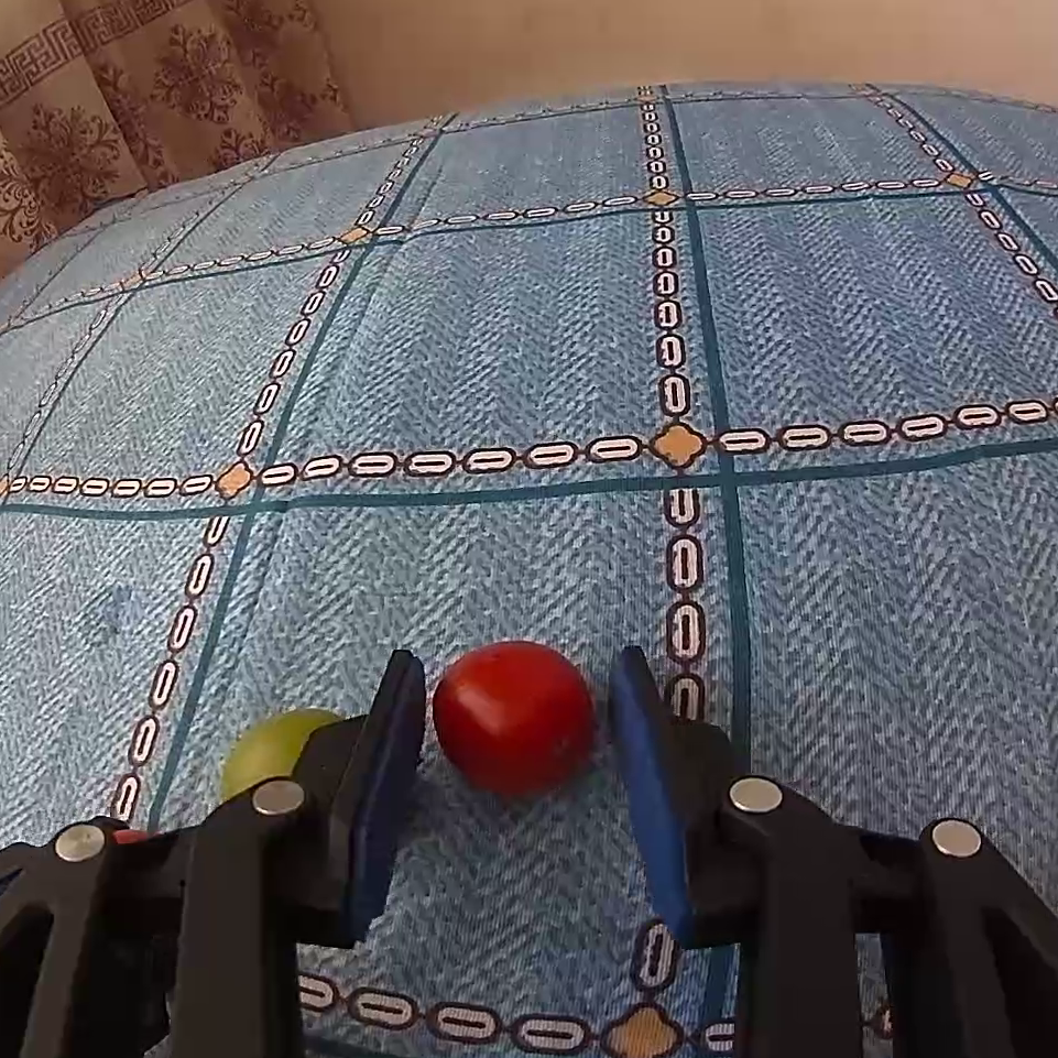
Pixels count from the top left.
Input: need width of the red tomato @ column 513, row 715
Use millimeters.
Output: 27 millimeters
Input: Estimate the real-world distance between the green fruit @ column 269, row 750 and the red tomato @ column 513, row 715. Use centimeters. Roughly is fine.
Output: 5 centimeters
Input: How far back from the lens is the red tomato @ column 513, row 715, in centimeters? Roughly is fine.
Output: 11 centimeters
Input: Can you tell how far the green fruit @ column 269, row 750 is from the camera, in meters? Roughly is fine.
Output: 0.11 meters
